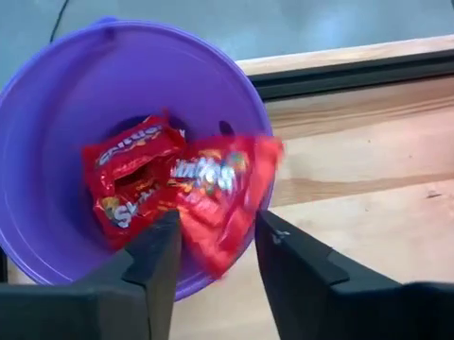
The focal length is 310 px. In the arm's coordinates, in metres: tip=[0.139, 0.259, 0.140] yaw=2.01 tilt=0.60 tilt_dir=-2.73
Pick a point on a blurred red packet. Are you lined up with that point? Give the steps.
Blurred red packet: pixel (221, 202)
Where the gripper would land if it went straight down: (214, 231)
Offset right in the image ≈ 0.004 m
Offset up in the image ≈ 0.014 m
Image right, in the arm's axes = (cos(yaw), sin(yaw)) = (cos(2.01), sin(2.01)) = (-0.425, 0.905)
Image up, in the arm's axes = (-sin(yaw), cos(yaw)) = (-0.905, -0.425)
Move = offset right × image right + offset up × image up = 0.004 × (-0.425, 0.905) + 0.014 × (-0.905, -0.425) = (-0.014, -0.002) m
Target = tip + move = (0.139, 0.259) + (-0.014, -0.002) = (0.125, 0.257) m
Distance to move = √((-0.014)² + (-0.002)²) = 0.014 m
Lined up (within 0.02 m)? 0.014 < 0.02, so yes
